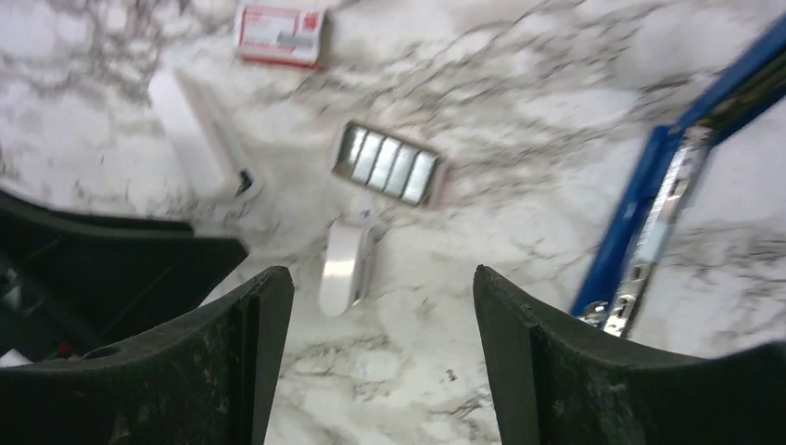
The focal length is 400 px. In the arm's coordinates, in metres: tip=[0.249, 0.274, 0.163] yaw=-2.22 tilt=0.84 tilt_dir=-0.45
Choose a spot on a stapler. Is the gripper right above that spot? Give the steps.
Stapler: pixel (749, 88)
Spot straight below the gripper: (434, 240)
Error right in the image ≈ 0.161 m
Error up in the image ≈ 0.079 m
Image right, in the arm's axes = (cos(yaw), sin(yaw)) = (cos(-2.22), sin(-2.22)) = (-0.605, -0.797)
Image up, in the arm's axes = (-sin(yaw), cos(yaw)) = (0.797, -0.605)
Move = error right · image right + error up · image up = 0.161 · (-0.605, -0.797) + 0.079 · (0.797, -0.605) = (-0.034, -0.176) m
Target = tip + move = (0.249, 0.274) + (-0.034, -0.176) = (0.215, 0.098) m
Length of the move = √((-0.034)² + (-0.176)²) = 0.179 m
Lined up (within 0.02 m)? 0.179 ≥ 0.02, so no
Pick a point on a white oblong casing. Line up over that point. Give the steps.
White oblong casing: pixel (350, 240)
Spot straight below the gripper: (434, 240)
Error right in the image ≈ -0.053 m
Error up in the image ≈ 0.002 m
Image right, in the arm's axes = (cos(yaw), sin(yaw)) = (cos(-2.22), sin(-2.22)) = (-0.605, -0.797)
Image up, in the arm's axes = (-sin(yaw), cos(yaw)) = (0.797, -0.605)
Move = error right · image right + error up · image up = -0.053 · (-0.605, -0.797) + 0.002 · (0.797, -0.605) = (0.034, 0.041) m
Target = tip + move = (0.249, 0.274) + (0.034, 0.041) = (0.283, 0.315) m
Length of the move = √(0.034² + 0.041²) = 0.053 m
Already lined up (within 0.02 m)? 0.053 ≥ 0.02, so no
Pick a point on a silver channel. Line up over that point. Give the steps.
Silver channel: pixel (689, 158)
Spot straight below the gripper: (434, 240)
Error right in the image ≈ 0.151 m
Error up in the image ≈ 0.051 m
Image right, in the arm's axes = (cos(yaw), sin(yaw)) = (cos(-2.22), sin(-2.22)) = (-0.605, -0.797)
Image up, in the arm's axes = (-sin(yaw), cos(yaw)) = (0.797, -0.605)
Move = error right · image right + error up · image up = 0.151 · (-0.605, -0.797) + 0.051 · (0.797, -0.605) = (-0.051, -0.151) m
Target = tip + move = (0.249, 0.274) + (-0.051, -0.151) = (0.198, 0.123) m
Length of the move = √((-0.051)² + (-0.151)²) = 0.159 m
Already lined up (within 0.02 m)? 0.159 ≥ 0.02, so no
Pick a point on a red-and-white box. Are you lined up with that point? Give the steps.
Red-and-white box: pixel (276, 30)
Spot straight below the gripper: (434, 240)
Error right in the image ≈ -0.108 m
Error up in the image ≈ 0.153 m
Image right, in the arm's axes = (cos(yaw), sin(yaw)) = (cos(-2.22), sin(-2.22)) = (-0.605, -0.797)
Image up, in the arm's axes = (-sin(yaw), cos(yaw)) = (0.797, -0.605)
Move = error right · image right + error up · image up = -0.108 · (-0.605, -0.797) + 0.153 · (0.797, -0.605) = (0.187, -0.006) m
Target = tip + move = (0.249, 0.274) + (0.187, -0.006) = (0.436, 0.268) m
Length of the move = √(0.187² + (-0.006)²) = 0.187 m
Lined up (within 0.02 m)? 0.187 ≥ 0.02, so no
